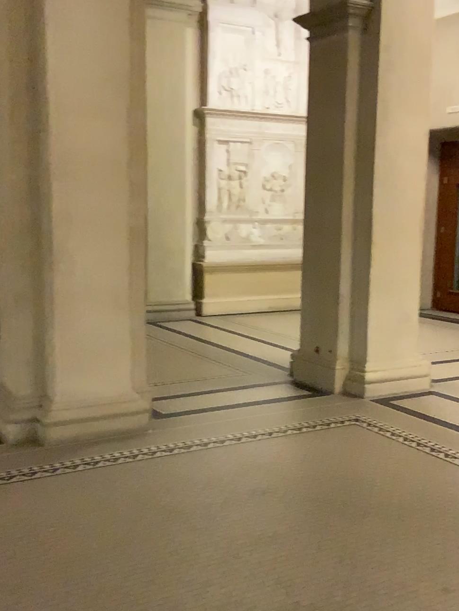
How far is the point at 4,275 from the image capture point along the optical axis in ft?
16.5

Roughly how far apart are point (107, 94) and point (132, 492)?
2492 mm

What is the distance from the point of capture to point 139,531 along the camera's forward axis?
3.59 meters

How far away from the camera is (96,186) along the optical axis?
490cm

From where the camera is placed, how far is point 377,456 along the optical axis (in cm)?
470

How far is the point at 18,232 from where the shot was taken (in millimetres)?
4964

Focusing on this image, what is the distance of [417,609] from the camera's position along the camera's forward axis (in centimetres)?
290

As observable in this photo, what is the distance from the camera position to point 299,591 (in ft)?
9.94

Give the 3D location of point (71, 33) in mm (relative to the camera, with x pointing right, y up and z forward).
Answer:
(-983, 1696, 4745)

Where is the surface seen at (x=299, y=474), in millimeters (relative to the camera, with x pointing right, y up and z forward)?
(405, -980, 4378)

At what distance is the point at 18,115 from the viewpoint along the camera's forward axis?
487cm

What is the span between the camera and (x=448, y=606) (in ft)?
9.61

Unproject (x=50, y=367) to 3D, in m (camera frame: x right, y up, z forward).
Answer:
(-1.17, -0.41, 4.98)
